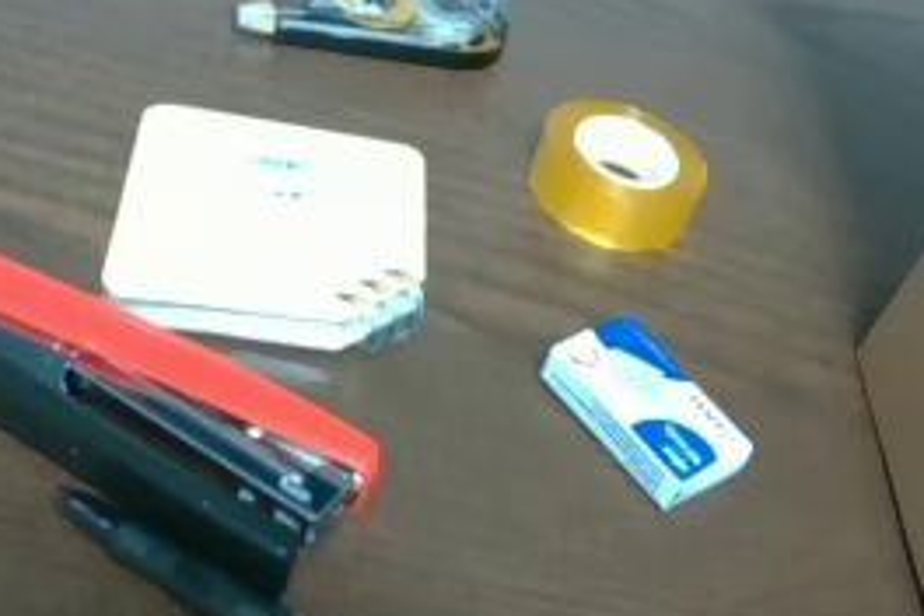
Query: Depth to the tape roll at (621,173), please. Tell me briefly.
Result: Maybe 36.2 centimeters.
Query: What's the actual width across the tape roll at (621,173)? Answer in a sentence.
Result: I'd put it at 5.2 centimeters.
